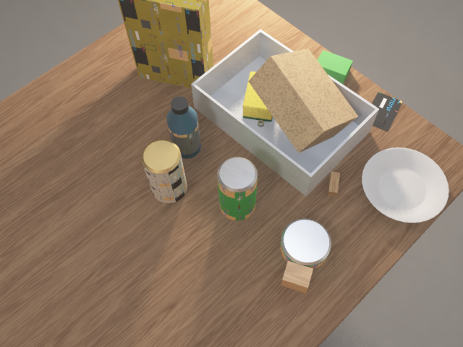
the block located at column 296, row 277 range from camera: 80.1 centimeters
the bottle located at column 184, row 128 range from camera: 86.5 centimeters
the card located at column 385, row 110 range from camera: 99.9 centimeters
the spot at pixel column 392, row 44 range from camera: 196.0 centimeters
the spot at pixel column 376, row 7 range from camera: 206.3 centimeters
